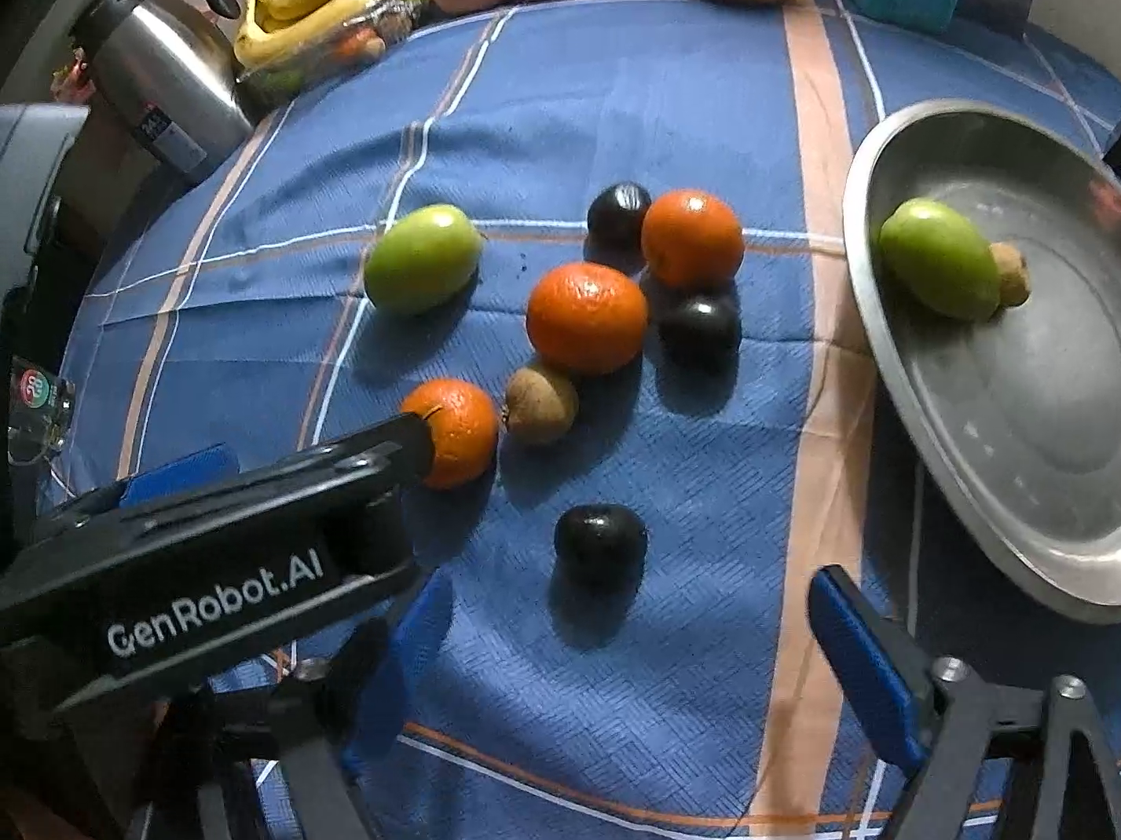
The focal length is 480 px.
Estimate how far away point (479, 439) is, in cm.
14.8
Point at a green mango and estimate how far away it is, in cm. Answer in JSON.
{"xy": [936, 259], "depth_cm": 13.3}
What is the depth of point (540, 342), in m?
0.147
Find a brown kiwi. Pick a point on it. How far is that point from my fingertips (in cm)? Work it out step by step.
Where the fingertips would meet: at (630, 571), depth ≈ 12.9 cm
Brown kiwi: at (541, 403), depth ≈ 14.6 cm
Forward = object depth - fingertip depth = 14.6 - 12.9 = 1.7 cm
Right of the fingertips ≈ -2.7 cm
Down from the fingertips ≈ -4.7 cm
Straight-line distance = sqrt(forward^2 + right^2 + down^2) = sqrt(1.7^2 + (-2.7)^2 + (-4.7)^2) = 5.7 cm
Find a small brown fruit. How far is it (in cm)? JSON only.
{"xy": [1011, 274], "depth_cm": 13.5}
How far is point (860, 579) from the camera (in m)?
0.139
